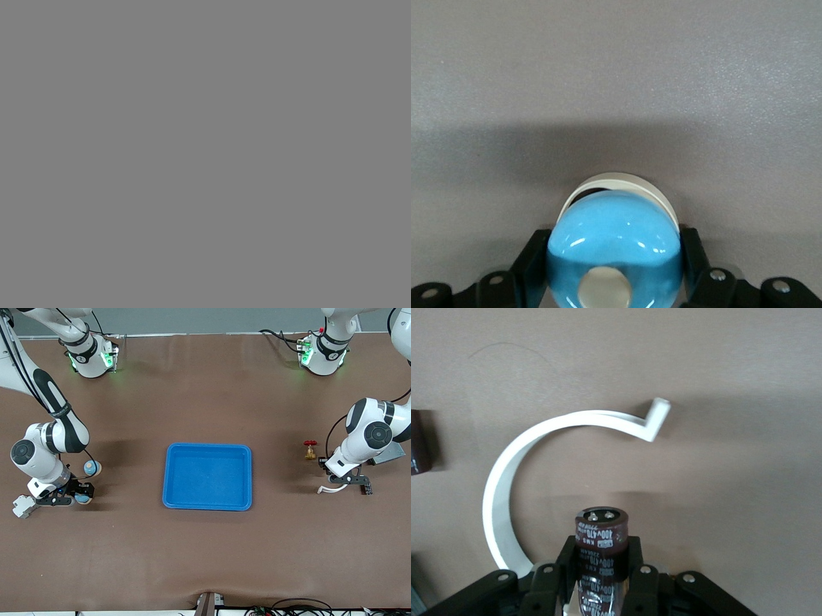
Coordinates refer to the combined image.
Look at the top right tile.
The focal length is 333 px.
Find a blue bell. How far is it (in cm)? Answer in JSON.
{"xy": [615, 271], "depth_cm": 11.5}
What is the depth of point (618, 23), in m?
0.156
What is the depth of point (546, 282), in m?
0.143
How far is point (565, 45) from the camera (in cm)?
15.8
